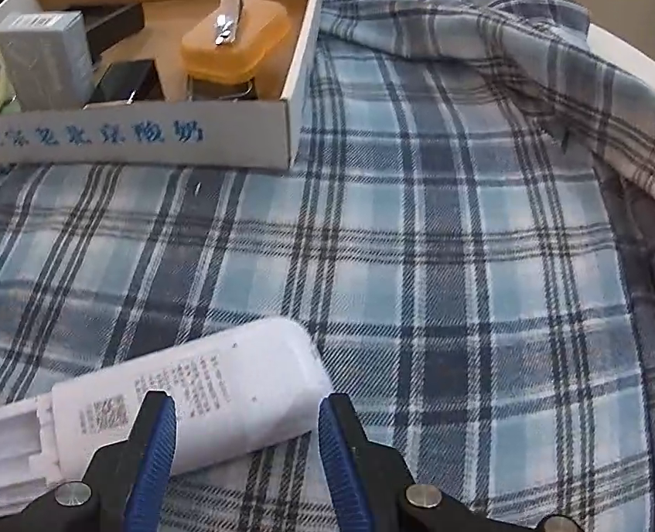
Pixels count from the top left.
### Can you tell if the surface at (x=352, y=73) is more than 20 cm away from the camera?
yes

